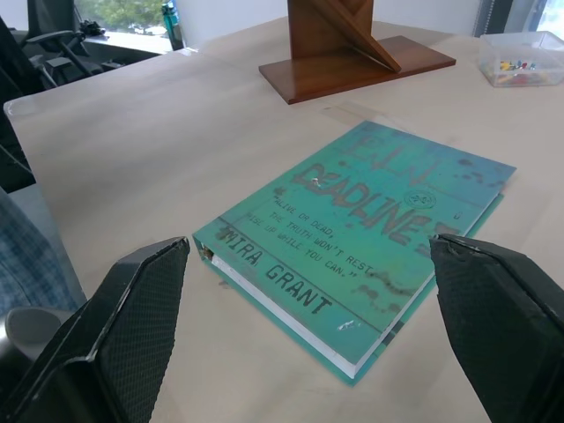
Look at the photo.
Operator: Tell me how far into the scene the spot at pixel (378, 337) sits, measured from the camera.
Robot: 19.4 cm from the camera.
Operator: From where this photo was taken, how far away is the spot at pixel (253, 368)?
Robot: 21.8 cm from the camera.
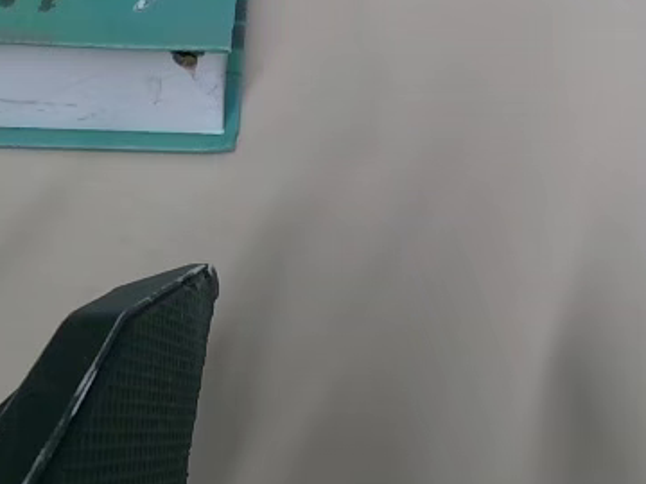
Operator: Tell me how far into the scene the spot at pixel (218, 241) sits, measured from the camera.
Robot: 14.8 cm from the camera.
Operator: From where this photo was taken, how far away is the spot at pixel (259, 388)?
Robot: 13.0 cm from the camera.
